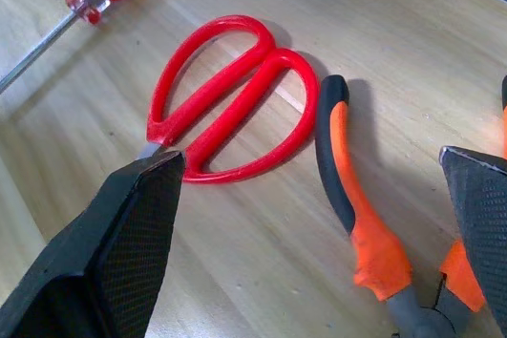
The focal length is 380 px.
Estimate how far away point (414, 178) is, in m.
0.151
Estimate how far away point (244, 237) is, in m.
0.164
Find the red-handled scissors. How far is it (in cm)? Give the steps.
Location: (270, 60)
Edges: (194, 181), (272, 36)
Size in pixels = sqrt((272 - 194)^2 + (181 - 36)^2) = 165 px
Physical size: about 8.1 cm
Depth = focal length * physical size / size in pixels = 380 * 8.1 / 165 = 18.7 cm
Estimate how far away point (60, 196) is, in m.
0.203
